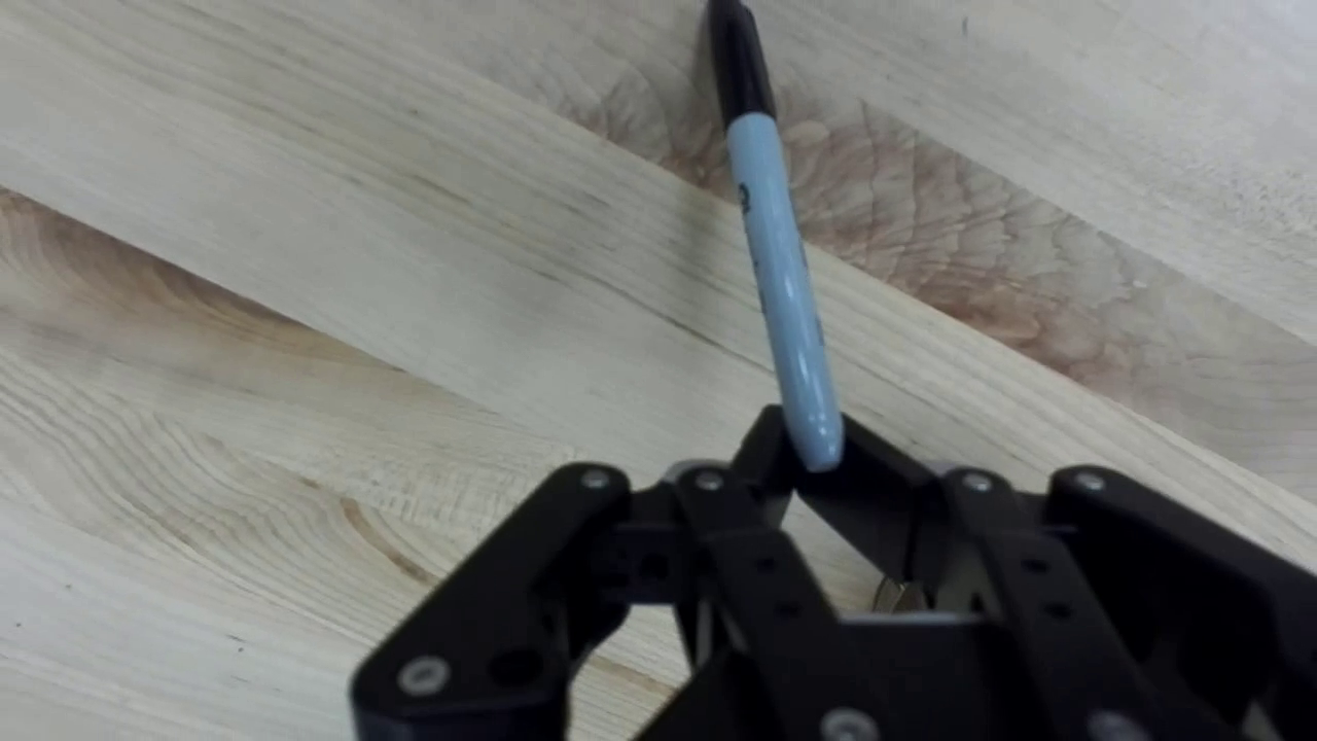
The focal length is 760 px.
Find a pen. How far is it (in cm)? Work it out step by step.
Pixel: (779, 248)
Edge pixels: (747, 240), (797, 229)
Size in pixels = √((797 − 747)² + (240 − 229)²) = 51 px
Real size ≈ 1.1 cm
Distance from the camera = focal length × real size / size in pixels = 760 × 1.1 / 51 = 16.4 cm
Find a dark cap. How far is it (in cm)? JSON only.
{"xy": [742, 67], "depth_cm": 18.2}
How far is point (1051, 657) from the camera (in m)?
0.079
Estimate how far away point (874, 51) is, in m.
0.212
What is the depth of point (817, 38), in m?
0.211
